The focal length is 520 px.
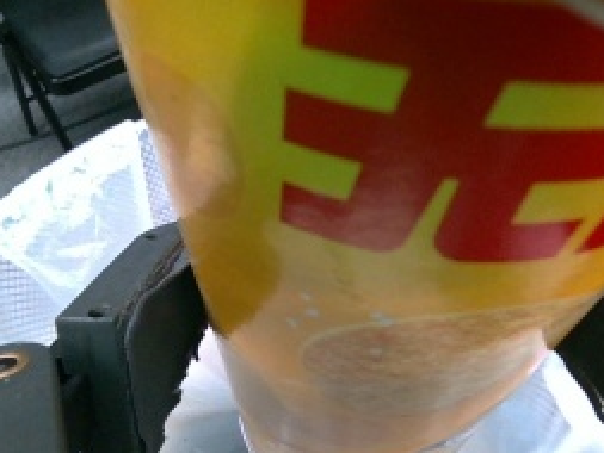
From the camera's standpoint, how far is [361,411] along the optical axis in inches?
3.00

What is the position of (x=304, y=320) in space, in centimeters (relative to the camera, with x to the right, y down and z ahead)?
(0.0, 1.1, 6.1)

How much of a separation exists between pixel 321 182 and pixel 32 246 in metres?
0.188

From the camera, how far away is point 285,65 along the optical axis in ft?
0.119

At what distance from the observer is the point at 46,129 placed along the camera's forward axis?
5.118 feet

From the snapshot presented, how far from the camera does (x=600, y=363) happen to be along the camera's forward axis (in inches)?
3.31

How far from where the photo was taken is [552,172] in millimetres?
39

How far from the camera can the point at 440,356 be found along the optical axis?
0.202 ft

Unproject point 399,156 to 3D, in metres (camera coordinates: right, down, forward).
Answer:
(0.007, -0.005, 0.039)

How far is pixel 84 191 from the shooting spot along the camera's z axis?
21.5cm

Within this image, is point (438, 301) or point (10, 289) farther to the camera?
point (10, 289)

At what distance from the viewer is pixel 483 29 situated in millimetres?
31

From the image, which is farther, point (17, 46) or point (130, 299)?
point (17, 46)

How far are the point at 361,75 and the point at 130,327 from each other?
0.052 meters

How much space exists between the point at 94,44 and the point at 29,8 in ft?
0.688

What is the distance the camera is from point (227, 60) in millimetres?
38

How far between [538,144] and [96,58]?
1199 mm

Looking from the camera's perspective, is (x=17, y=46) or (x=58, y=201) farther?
(x=17, y=46)

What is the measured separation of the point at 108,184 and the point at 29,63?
3.356 ft

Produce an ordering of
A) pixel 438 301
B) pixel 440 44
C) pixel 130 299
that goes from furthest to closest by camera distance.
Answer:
pixel 130 299 → pixel 438 301 → pixel 440 44

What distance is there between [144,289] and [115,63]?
1164 mm

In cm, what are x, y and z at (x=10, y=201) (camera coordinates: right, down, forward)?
(-10.9, -0.9, 20.2)

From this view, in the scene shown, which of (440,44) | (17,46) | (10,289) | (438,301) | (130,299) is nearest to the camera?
(440,44)
